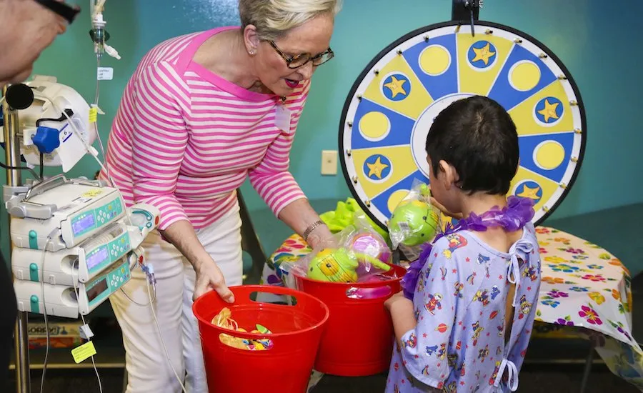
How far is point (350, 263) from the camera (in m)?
1.63
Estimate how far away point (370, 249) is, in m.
1.71
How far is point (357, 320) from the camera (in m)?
1.63
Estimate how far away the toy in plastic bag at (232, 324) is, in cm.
137.1
